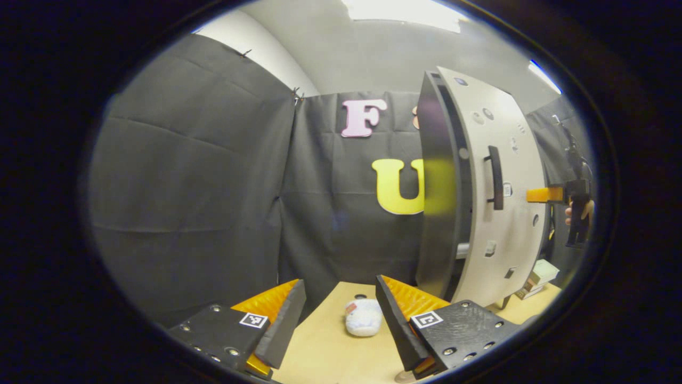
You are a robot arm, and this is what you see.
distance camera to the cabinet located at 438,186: 51.0cm
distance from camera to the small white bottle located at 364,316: 41.9cm
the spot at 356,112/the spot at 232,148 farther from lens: the spot at 356,112
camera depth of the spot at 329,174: 100.7cm
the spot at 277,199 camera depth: 100.3cm
